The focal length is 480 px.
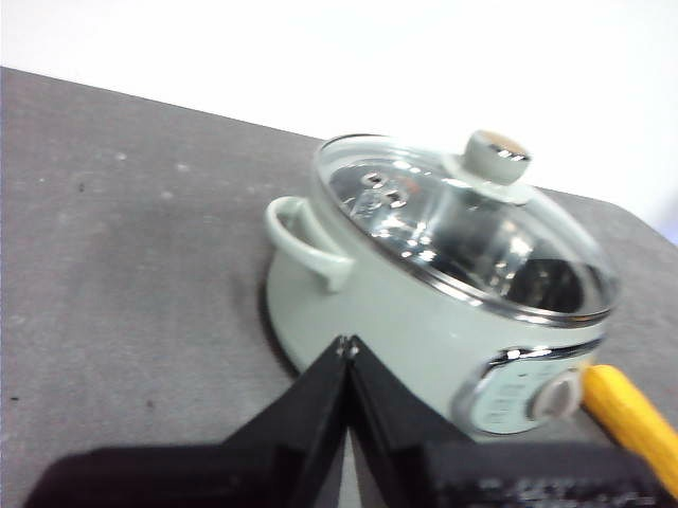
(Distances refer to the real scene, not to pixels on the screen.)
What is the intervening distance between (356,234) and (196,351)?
0.156 metres

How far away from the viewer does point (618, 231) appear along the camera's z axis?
0.942 meters

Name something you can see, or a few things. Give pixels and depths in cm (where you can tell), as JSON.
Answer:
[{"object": "corn", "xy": [631, 420], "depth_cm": 41.1}, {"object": "glass lid", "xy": [465, 234]}]

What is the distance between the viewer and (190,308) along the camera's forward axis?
380mm

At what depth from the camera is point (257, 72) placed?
0.725 metres

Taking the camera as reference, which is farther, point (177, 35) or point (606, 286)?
point (177, 35)

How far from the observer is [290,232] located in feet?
1.075

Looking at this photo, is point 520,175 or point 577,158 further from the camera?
point 577,158

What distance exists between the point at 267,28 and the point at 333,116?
0.571ft

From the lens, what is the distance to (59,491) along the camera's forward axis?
0.052 meters

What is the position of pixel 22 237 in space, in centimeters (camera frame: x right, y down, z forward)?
(-25.5, -1.3, 38.1)

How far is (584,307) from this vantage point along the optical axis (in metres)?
0.325

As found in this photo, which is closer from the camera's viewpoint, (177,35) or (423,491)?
(423,491)

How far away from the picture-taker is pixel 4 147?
1.559ft

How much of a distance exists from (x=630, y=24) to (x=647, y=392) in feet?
2.134

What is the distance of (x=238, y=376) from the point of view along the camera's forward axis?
1.123ft

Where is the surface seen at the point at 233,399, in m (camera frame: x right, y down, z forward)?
(-0.076, 0.098, 0.325)

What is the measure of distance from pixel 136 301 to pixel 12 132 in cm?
28.3
